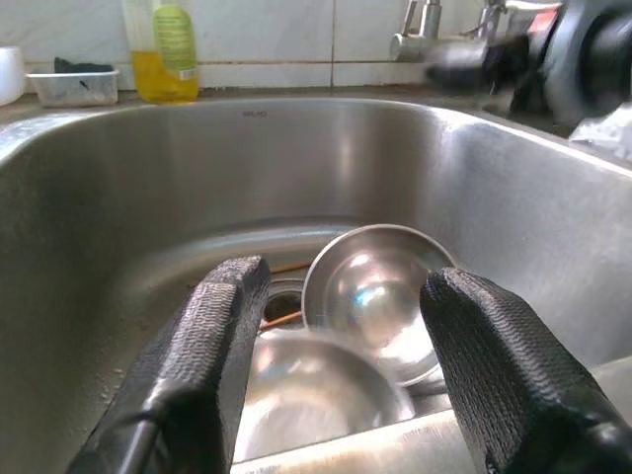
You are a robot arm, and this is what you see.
### How much distance separates the camera from pixel (57, 251)? [mm] Number only.
308

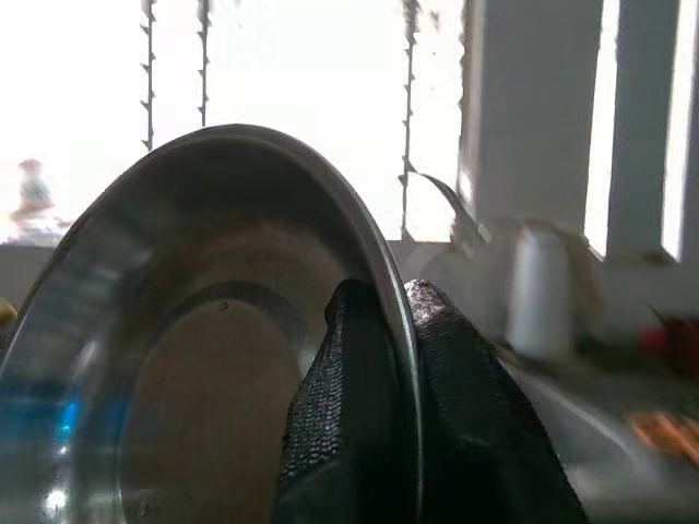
### How much distance separates the camera from pixel (421, 347)? [mm] Number only.
73

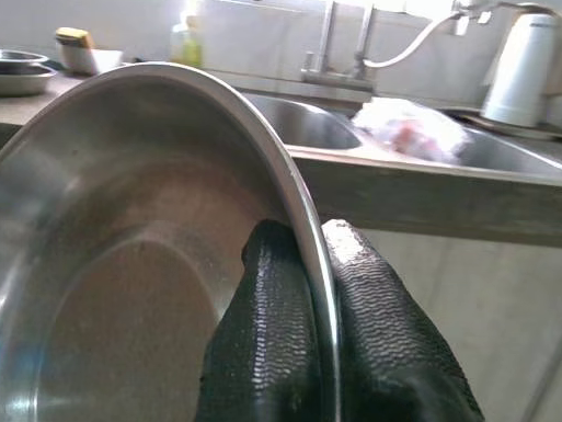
### How much distance separates the camera from pixel (379, 82)? [mm] Number only.
1073

